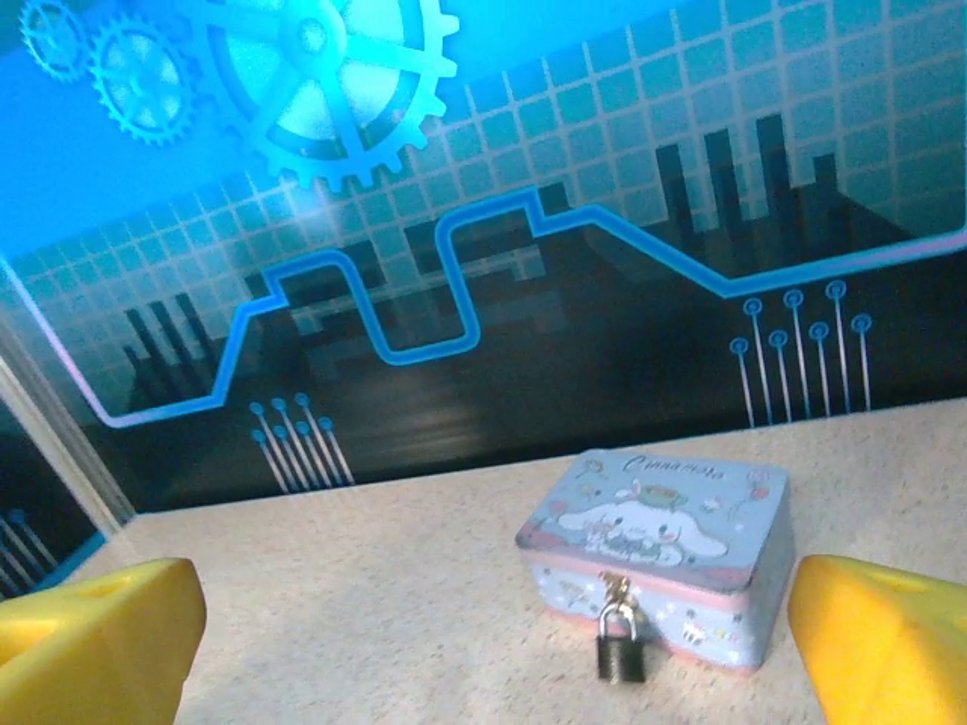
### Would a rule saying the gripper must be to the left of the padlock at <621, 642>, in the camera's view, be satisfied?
Yes.

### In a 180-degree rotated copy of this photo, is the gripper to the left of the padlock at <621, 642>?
No.

